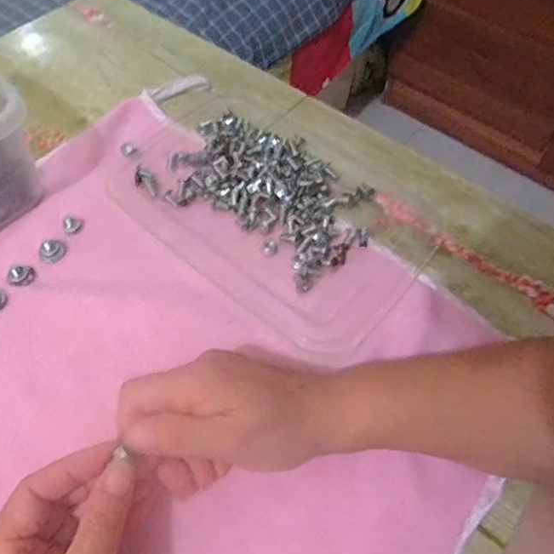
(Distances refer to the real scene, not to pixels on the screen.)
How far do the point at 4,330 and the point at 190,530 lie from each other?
0.563ft

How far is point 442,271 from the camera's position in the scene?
14.01 inches

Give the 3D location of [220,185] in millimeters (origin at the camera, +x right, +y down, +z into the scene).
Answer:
(-43, -69, 370)

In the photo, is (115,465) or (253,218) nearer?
(115,465)

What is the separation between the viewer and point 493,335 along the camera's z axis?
1.047ft

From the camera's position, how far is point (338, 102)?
183.4 centimetres

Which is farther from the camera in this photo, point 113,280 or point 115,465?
point 113,280

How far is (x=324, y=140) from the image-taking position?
0.403 meters

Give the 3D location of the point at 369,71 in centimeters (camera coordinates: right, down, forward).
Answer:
(32.1, -71.5, 170.4)

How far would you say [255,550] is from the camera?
0.259 metres

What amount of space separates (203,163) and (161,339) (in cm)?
14.6

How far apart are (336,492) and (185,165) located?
0.253 m

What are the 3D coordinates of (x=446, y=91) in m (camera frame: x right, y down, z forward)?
(0.507, -0.559, 1.485)

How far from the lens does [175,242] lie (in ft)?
1.144

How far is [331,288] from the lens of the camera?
1.103ft

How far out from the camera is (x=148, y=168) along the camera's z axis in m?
0.381

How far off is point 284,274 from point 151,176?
0.133 metres

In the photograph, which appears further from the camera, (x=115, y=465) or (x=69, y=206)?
(x=69, y=206)

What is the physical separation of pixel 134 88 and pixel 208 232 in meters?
0.190

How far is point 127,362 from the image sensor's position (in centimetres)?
30.6

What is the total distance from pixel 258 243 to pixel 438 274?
0.421 feet

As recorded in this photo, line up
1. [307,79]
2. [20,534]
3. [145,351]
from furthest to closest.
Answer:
[307,79] → [145,351] → [20,534]

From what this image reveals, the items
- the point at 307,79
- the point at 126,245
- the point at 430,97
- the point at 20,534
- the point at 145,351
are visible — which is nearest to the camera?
the point at 20,534
